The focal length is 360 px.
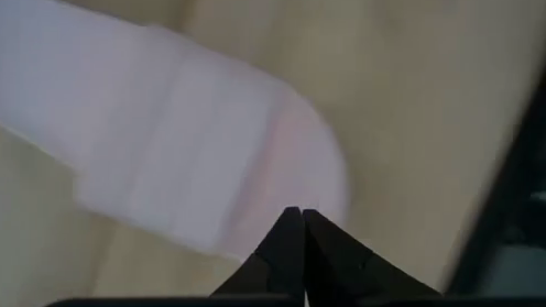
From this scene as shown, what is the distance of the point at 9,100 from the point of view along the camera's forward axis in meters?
0.232

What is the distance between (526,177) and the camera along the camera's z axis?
0.695ft

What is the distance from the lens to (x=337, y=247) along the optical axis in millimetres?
77

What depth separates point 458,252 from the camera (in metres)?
0.218

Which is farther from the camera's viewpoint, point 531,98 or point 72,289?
point 72,289

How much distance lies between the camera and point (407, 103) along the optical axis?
21.5 centimetres

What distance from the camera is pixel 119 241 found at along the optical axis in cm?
23.2

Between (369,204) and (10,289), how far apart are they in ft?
0.824

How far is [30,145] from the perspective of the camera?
0.233 metres

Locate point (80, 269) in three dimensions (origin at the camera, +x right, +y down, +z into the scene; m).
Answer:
(-0.130, 0.078, 0.235)

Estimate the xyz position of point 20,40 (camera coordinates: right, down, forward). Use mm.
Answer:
(-163, -73, 229)

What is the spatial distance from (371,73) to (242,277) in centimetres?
18.0

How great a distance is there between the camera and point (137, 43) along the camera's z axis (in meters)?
0.225

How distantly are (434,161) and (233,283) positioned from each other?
0.612ft

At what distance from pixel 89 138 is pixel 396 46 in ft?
0.657

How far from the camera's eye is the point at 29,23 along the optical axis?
22.8cm

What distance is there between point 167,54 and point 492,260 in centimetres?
23.8

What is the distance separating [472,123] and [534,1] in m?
0.076

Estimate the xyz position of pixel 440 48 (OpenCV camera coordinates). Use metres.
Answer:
(0.099, -0.061, 0.212)
